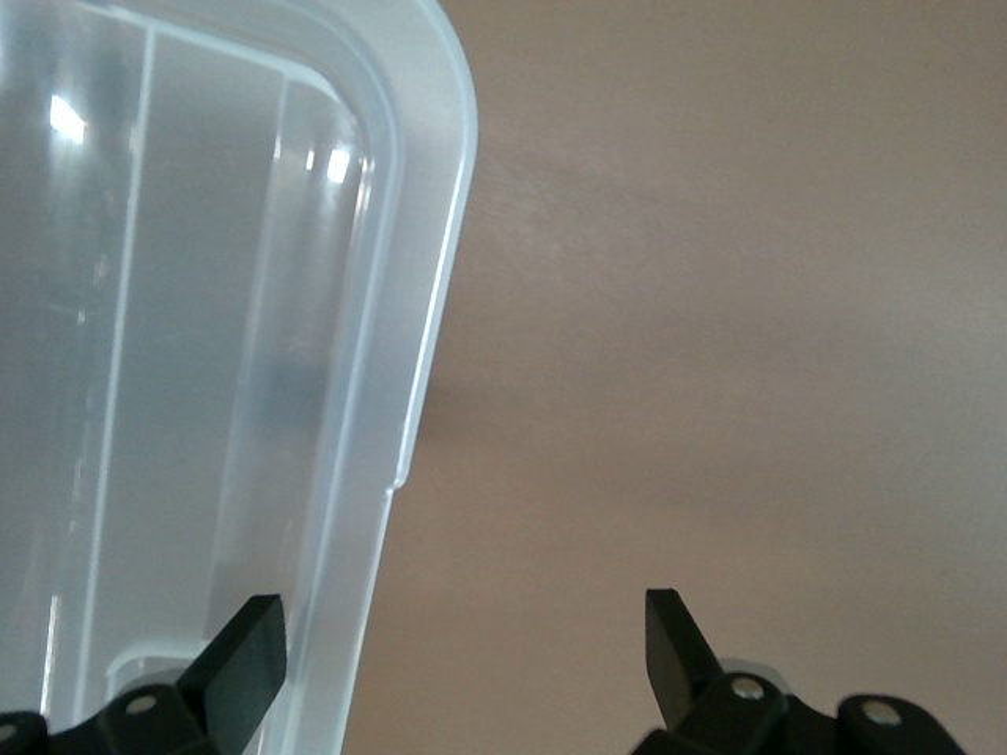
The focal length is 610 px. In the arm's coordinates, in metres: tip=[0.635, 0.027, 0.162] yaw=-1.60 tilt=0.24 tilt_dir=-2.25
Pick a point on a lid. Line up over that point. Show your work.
Lid: at (394, 409)
Where the gripper would land: (425, 419)
Error right in the image: about -0.016 m
Error up in the image: about 0.046 m
Image right, in the arm's axes = (cos(yaw), sin(yaw)) = (cos(-1.60), sin(-1.60)) = (-0.029, -1.000)
Image up, in the arm's axes = (-sin(yaw), cos(yaw)) = (1.000, -0.029)
Move = error right * image right + error up * image up = -0.016 * (-0.029, -1.000) + 0.046 * (1.000, -0.029) = (0.046, 0.015) m
Target = tip + move = (0.635, 0.027) + (0.046, 0.015) = (0.681, 0.042) m
Length of the move = sqrt(0.046^2 + 0.015^2) = 0.048 m
Already lined up (within 0.02 m)? 0.048 >= 0.02, so no
